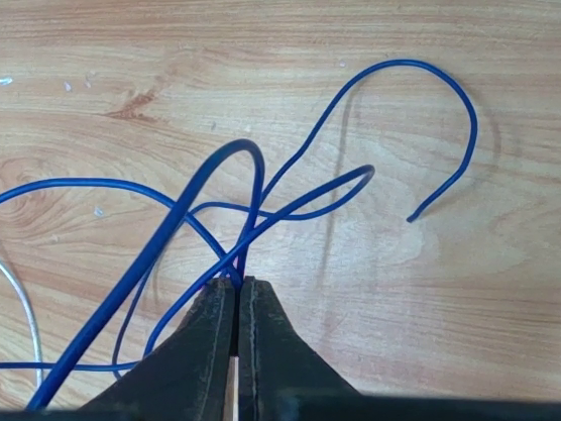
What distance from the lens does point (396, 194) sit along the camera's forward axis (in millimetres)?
211

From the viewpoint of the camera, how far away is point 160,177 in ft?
0.816

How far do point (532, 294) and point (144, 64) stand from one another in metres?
0.161

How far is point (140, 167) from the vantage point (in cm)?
25.2

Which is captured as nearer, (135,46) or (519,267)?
(519,267)

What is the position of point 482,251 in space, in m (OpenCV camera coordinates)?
(0.060, 0.013, 0.200)

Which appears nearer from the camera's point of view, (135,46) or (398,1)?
(398,1)

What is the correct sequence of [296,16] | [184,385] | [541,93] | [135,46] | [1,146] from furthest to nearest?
1. [1,146]
2. [135,46]
3. [296,16]
4. [541,93]
5. [184,385]

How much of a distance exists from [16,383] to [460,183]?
20.9 cm

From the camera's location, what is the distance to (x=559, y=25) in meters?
0.191

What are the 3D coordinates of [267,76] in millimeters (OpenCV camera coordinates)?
(-5, -47, 229)

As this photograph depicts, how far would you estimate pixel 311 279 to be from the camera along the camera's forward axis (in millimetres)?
223

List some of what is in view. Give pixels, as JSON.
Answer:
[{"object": "blue cable", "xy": [98, 189]}]

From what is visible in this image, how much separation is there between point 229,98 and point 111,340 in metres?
0.109

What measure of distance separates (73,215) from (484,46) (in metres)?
0.170

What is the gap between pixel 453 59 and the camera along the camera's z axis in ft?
0.666

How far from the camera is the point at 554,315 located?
192 mm

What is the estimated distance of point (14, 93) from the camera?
0.281 metres
